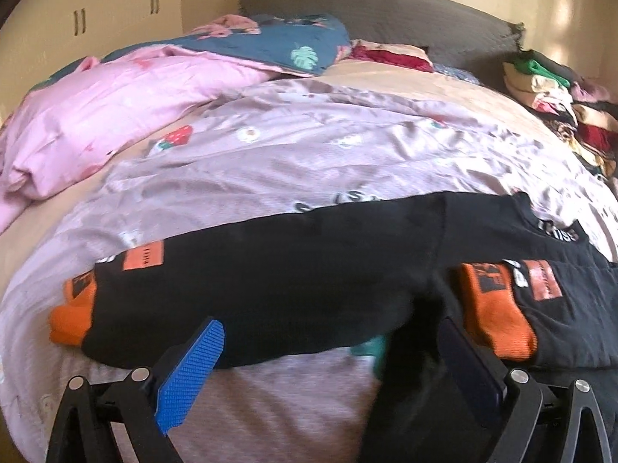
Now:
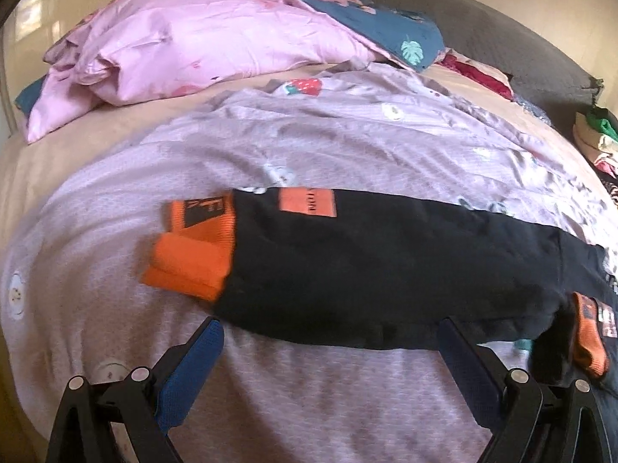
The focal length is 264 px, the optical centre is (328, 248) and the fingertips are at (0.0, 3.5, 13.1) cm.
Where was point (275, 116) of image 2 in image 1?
[144, 179]
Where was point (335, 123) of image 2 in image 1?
[187, 169]
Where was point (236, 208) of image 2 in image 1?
[96, 277]
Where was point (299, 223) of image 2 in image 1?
[136, 276]
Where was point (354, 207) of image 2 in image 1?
[178, 249]
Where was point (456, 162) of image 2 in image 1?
[305, 164]
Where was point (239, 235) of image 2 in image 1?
[98, 297]
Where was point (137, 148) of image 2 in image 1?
[51, 241]
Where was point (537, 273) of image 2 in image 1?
[385, 259]
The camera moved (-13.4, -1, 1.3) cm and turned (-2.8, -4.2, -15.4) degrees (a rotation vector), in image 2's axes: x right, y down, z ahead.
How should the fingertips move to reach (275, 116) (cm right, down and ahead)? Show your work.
Match in image 1: (144, 179)
Lens distortion: too large to triangulate
Depth by eye ≈ 28.3 cm
Right of the camera ≈ -6.3 cm
Down from the camera ≈ -15.8 cm
From the fingertips = (right, down, depth) - fingertips = (-6.3, -15.8, 28.3) - (0.0, 3.5, 13.1) = (-6.3, -19.3, 15.2) cm
Between the fingers? no
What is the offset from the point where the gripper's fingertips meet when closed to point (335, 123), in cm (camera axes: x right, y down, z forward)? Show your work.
Match in image 1: (187, 169)
Lens distortion: too large to triangulate
Depth by eye ≈ 28.3 cm
Right of the camera ≈ 0.8 cm
Down from the camera ≈ -14.6 cm
From the fingertips = (right, down, depth) - fingertips = (0.8, -14.6, 28.3) - (0.0, 3.5, 13.1) = (0.8, -18.1, 15.2) cm
Between the fingers? no
